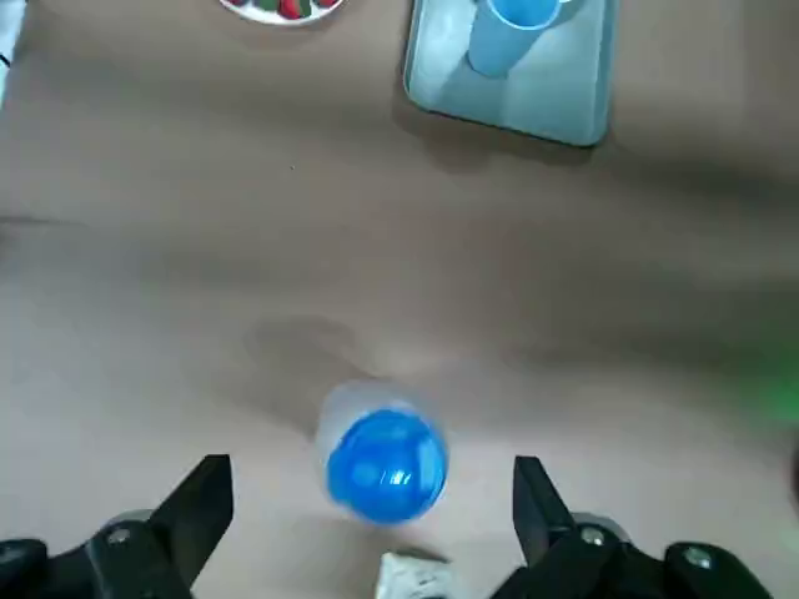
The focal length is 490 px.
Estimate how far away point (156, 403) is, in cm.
48.0
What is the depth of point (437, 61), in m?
0.566
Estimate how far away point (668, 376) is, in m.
0.571
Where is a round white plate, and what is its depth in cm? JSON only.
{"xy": [272, 19], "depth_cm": 53.9}
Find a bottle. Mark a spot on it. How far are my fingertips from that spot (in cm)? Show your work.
Where the fingertips would meet: at (376, 463), depth ≈ 15.6 cm
Bottle: at (381, 449), depth ≈ 26.3 cm
Forward = object depth - fingertip depth = 26.3 - 15.6 = 10.7 cm
Right of the fingertips ≈ -0.3 cm
Down from the fingertips ≈ 2.7 cm
Distance = √(forward² + right² + down²) = √(10.7² + (-0.3)² + 2.7²) = 11.0 cm
